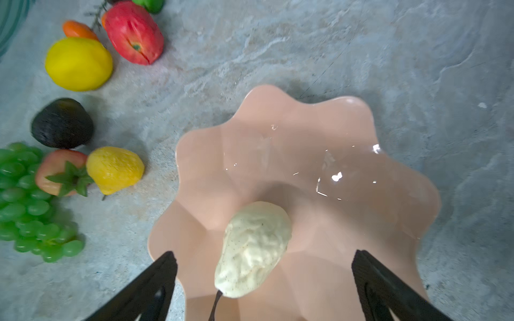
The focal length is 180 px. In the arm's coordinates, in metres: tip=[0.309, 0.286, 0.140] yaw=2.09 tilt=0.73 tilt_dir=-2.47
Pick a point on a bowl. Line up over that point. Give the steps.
Bowl: at (306, 133)
Where the gripper would land: (273, 238)
Offset right in the image ≈ 0.037 m
Offset up in the image ≈ 0.101 m
Image right, in the arm's axes = (cos(yaw), sin(yaw)) = (cos(2.09), sin(2.09)) = (-0.496, 0.868)
Image up, in the arm's axes = (-sin(yaw), cos(yaw)) = (-0.868, -0.496)
Move = offset right × image right + offset up × image up = 0.037 × (-0.496, 0.868) + 0.101 × (-0.868, -0.496) = (-0.106, -0.018) m
Goal = tip + move = (0.309, 0.286) + (-0.106, -0.018) = (0.203, 0.268) m
Length of the move = √((-0.106)² + (-0.018)²) = 0.108 m
Lined up before the move (within 0.02 m)? 0.108 ≥ 0.02, so no
